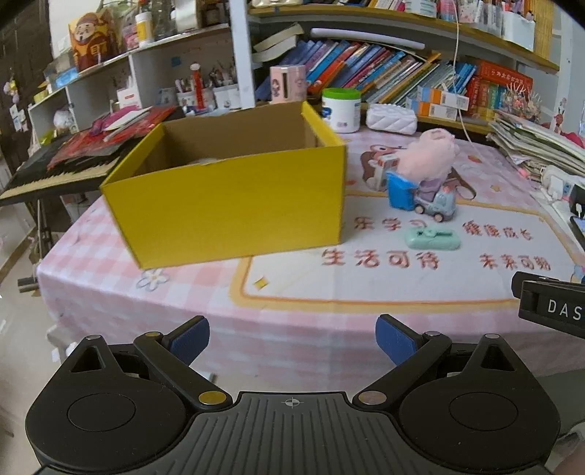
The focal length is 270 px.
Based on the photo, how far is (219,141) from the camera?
0.407m

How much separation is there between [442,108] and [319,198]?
61.4cm

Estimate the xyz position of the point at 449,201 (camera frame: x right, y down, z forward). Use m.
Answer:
(0.207, -0.069, 0.319)

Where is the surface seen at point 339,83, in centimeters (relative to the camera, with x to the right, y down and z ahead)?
(12.7, -47.7, 66.1)

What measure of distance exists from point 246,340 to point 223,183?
0.514 feet

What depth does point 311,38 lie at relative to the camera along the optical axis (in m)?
0.595

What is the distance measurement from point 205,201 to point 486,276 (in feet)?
1.046

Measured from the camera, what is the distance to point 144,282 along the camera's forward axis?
11.02 inches

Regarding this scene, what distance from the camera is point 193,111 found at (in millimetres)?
786

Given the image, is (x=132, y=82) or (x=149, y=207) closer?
(x=149, y=207)

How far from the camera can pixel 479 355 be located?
0.070 meters

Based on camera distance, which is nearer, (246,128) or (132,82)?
(246,128)

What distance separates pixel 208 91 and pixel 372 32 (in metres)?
0.571

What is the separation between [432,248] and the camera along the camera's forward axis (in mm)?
299

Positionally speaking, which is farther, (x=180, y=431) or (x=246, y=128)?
(x=246, y=128)

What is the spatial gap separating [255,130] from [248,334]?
312 mm

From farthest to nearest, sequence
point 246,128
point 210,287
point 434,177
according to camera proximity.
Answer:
1. point 246,128
2. point 434,177
3. point 210,287

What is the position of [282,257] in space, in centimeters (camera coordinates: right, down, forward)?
(-1.4, 0.5, 30.2)

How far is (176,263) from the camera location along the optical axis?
294 mm

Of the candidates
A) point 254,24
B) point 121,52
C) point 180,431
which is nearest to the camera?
point 180,431

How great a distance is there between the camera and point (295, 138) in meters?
0.420

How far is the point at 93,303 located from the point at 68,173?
1.790 feet

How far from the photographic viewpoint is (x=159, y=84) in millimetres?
782
